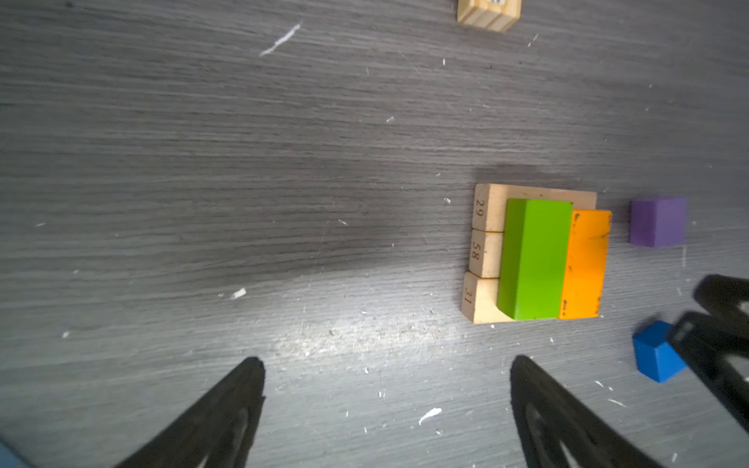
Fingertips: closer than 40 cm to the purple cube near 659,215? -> yep
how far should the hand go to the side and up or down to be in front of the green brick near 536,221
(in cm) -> Approximately 8.0 cm to the right and 2.9 cm up.
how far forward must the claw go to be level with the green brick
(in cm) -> 5.8 cm from the fingertips.
